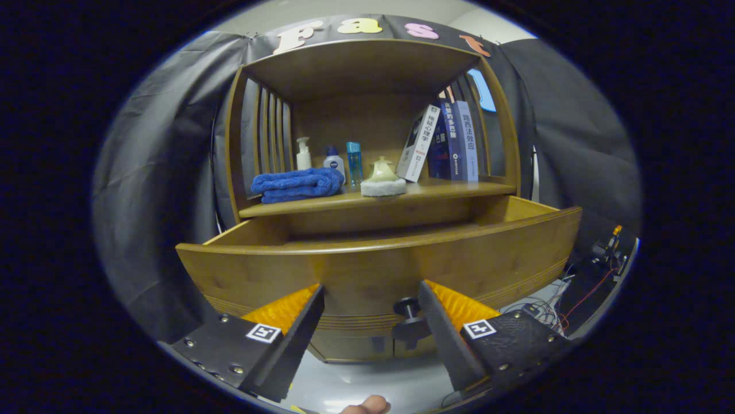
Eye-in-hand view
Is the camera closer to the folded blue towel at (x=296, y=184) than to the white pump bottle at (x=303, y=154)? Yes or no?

Yes

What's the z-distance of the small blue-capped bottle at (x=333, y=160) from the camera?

20.8 in

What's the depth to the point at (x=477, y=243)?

5.3 in

